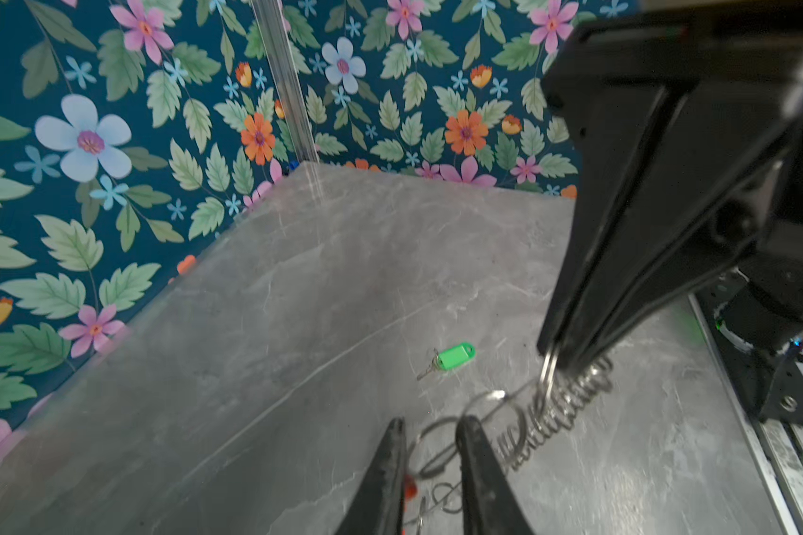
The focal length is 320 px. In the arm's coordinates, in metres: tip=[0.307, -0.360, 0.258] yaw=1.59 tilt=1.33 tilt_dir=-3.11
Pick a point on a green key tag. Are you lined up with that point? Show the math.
Green key tag: at (455, 356)
Going straight down, the gripper lands: below the picture
Offset right in the picture ~ 0.018 m
Offset up in the picture ~ 0.175 m
Picture right, in the arm's axes = (cos(yaw), sin(yaw)) = (cos(1.59), sin(1.59)) = (-0.019, 1.000)
Picture up, in the arm's axes = (-sin(yaw), cos(yaw)) = (-1.000, -0.019)
Move = offset right * picture right + offset up * picture up = 0.018 * (-0.019, 1.000) + 0.175 * (-1.000, -0.019) = (-0.175, 0.015) m
New position = tip + move = (0.307, -0.360) + (-0.175, 0.015) = (0.132, -0.345) m
Length of the move = sqrt((-0.175)**2 + 0.015**2) = 0.176 m
Lined up (within 0.02 m)? 0.176 >= 0.02, so no
